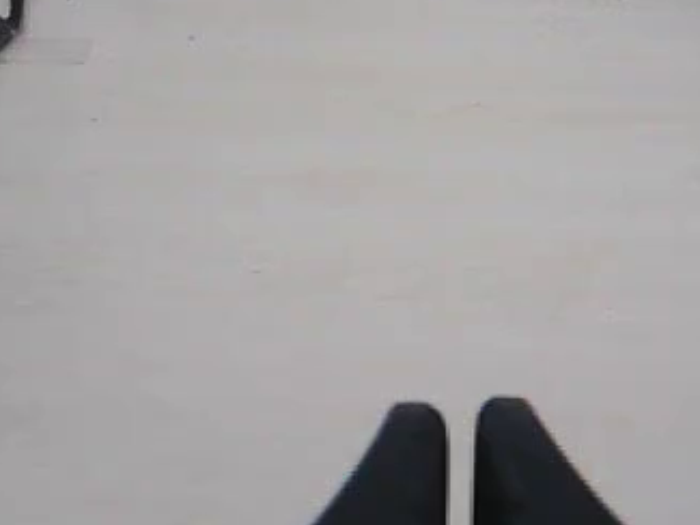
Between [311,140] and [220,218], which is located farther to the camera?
[311,140]

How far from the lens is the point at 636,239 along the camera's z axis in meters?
0.467

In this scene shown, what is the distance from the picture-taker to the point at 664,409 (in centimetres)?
38.1

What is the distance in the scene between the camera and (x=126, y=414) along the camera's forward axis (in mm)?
383

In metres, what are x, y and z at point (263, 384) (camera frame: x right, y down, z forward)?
(-0.031, 0.045, 0.394)

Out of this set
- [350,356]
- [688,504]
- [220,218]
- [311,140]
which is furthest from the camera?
[311,140]

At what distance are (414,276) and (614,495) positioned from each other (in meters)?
0.134

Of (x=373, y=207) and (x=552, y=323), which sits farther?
(x=373, y=207)

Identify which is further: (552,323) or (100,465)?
(552,323)

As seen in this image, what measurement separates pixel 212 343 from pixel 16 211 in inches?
5.17

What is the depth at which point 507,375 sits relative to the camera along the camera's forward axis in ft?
1.302

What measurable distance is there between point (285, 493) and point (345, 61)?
12.64 inches

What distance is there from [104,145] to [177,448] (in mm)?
212

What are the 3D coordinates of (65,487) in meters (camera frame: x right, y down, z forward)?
(-0.092, 0.073, 0.357)

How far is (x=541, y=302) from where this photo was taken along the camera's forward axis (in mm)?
431

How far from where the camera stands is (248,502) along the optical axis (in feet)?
1.149

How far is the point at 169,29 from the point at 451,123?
7.81 inches

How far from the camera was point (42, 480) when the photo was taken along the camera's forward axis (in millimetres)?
359

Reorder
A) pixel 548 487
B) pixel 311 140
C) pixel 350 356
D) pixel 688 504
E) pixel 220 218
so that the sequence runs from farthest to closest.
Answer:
pixel 311 140, pixel 220 218, pixel 350 356, pixel 688 504, pixel 548 487

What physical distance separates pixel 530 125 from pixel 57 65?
266mm

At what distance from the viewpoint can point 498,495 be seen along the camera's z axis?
9.3 cm

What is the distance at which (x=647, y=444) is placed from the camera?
0.368m

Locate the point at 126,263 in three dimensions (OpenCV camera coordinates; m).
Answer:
(-0.094, 0.000, 0.454)
